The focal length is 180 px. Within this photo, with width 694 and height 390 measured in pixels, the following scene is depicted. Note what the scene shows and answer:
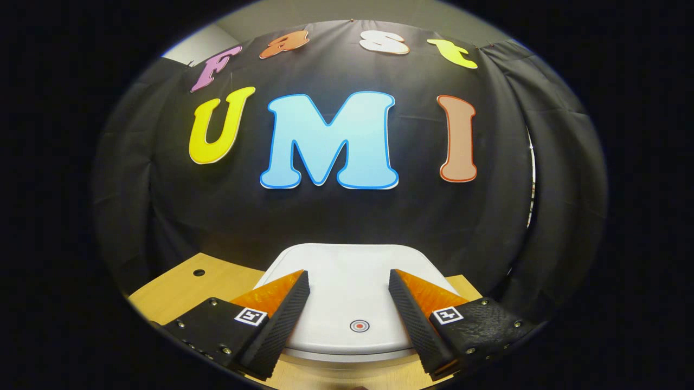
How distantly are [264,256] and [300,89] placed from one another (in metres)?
0.592

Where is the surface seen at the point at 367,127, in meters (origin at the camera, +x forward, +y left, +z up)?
(0.374, -0.043, 0.195)

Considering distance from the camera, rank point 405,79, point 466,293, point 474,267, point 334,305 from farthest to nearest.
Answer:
point 474,267
point 466,293
point 405,79
point 334,305

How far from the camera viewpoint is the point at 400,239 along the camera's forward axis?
0.458 meters

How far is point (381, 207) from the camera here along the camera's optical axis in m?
0.430

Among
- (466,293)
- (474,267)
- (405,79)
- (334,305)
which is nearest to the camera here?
(334,305)

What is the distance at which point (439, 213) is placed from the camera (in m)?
0.447

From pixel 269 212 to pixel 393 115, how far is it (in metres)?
0.443

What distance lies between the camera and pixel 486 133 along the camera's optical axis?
0.385 metres

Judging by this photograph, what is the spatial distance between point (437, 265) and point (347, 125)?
1.839 ft

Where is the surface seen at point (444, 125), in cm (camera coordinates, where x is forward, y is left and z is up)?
(38.3, -26.3, 23.5)

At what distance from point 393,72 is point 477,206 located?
0.533m

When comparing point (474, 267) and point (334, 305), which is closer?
point (334, 305)

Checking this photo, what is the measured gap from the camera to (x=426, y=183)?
0.419 meters

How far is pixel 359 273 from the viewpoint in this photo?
17.9cm

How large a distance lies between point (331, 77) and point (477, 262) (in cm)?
86.5

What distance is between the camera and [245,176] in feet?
1.400

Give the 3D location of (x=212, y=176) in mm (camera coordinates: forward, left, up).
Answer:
(433, 446, 89)

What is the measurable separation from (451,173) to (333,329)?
0.475 meters

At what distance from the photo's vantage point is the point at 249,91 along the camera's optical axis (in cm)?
38.4

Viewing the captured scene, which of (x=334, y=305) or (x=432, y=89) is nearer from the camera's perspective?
(x=334, y=305)

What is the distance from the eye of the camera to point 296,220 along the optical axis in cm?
44.5

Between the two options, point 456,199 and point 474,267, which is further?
point 474,267
